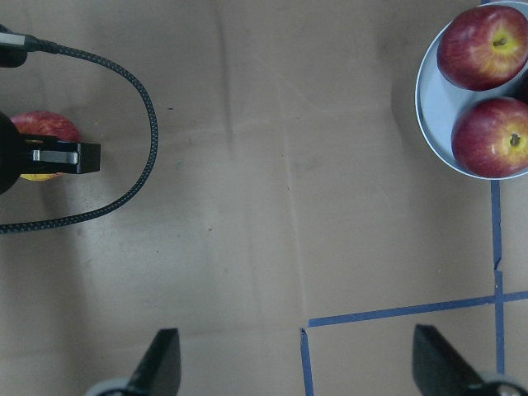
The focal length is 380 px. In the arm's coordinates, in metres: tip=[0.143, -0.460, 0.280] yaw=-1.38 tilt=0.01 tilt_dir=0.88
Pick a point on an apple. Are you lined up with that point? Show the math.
Apple: at (483, 47)
Spot straight below the gripper: (278, 227)
Offset right in the image ≈ 0.187 m
Offset up in the image ≈ 0.175 m
Image right, in the arm's axes = (cos(yaw), sin(yaw)) = (cos(-1.38), sin(-1.38)) = (0.190, -0.982)
Image up, in the arm's axes = (-sin(yaw), cos(yaw)) = (0.982, 0.190)
Move = offset right · image right + offset up · image up = 0.187 · (0.190, -0.982) + 0.175 · (0.982, 0.190) = (0.207, -0.150) m
Target = tip + move = (0.143, -0.460) + (0.207, -0.150) = (0.350, -0.610) m
Distance to move = √(0.207² + (-0.150)²) = 0.256 m
Lined up (within 0.02 m)? 0.256 ≥ 0.02, so no
